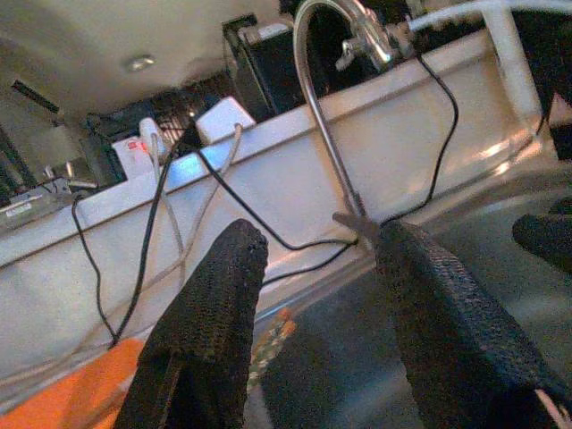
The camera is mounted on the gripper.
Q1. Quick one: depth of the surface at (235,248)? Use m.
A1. 0.088

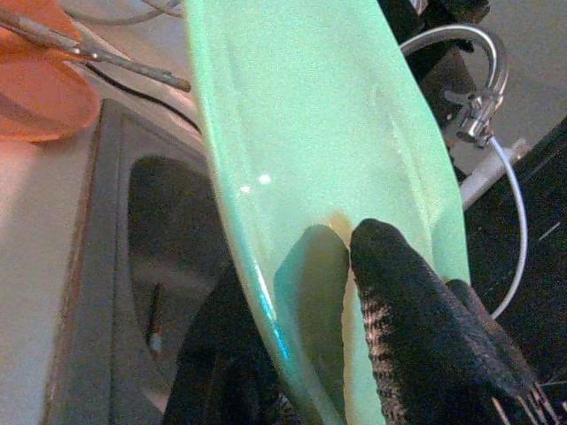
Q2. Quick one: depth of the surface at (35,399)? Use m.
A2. 0.141

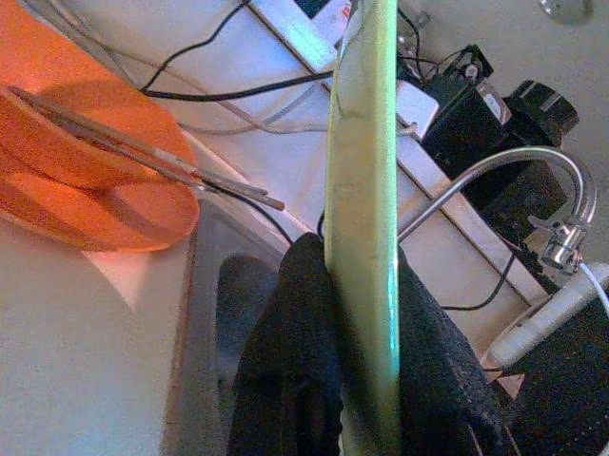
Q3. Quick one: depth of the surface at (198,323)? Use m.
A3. 0.286

